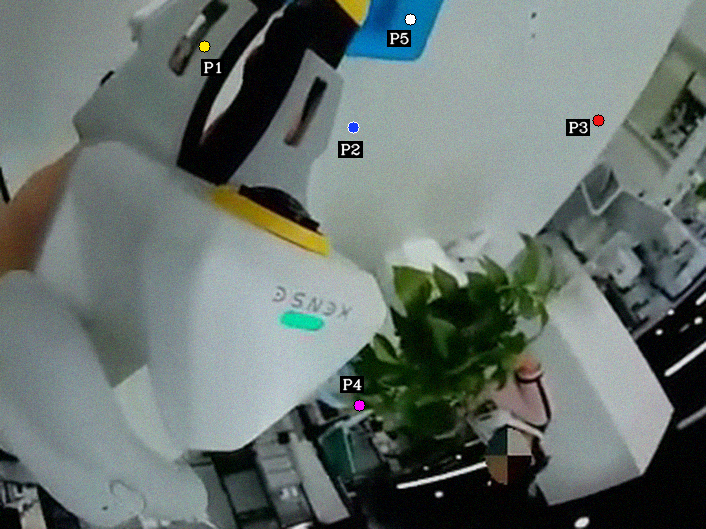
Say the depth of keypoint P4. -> about 63.2 cm
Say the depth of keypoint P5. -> about 28.8 cm
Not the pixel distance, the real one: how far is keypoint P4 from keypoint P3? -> about 72.9 cm
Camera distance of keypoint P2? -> about 41.1 cm
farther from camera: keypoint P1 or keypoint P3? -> keypoint P3
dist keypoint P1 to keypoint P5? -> about 26.2 cm
